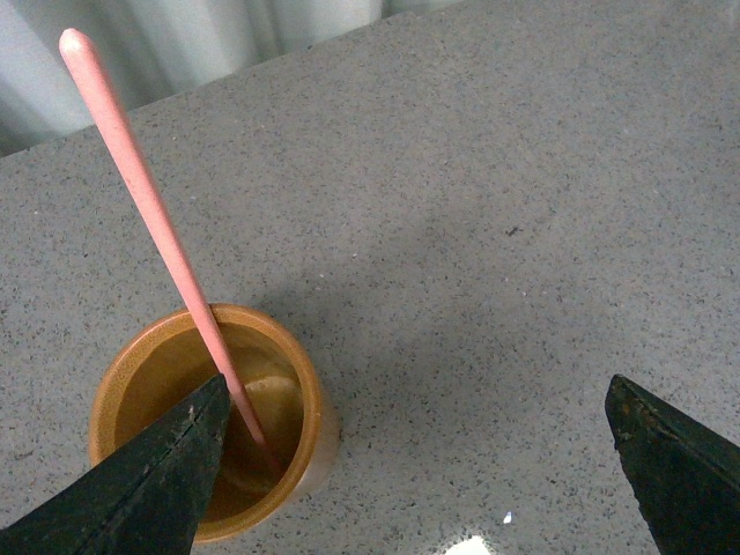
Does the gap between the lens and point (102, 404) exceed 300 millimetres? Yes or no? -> No
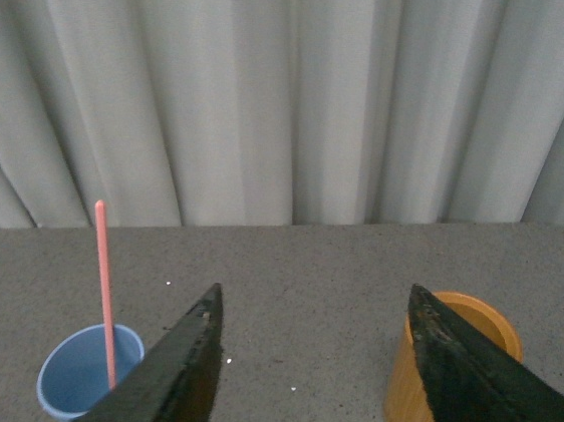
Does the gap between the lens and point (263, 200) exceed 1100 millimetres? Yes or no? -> No
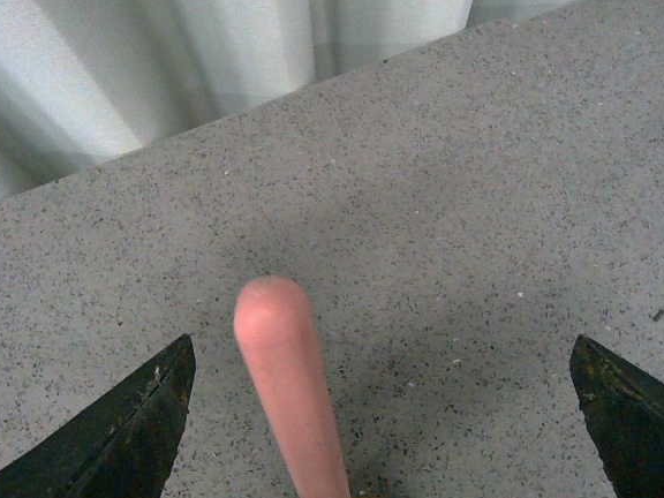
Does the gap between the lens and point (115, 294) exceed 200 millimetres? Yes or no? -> Yes
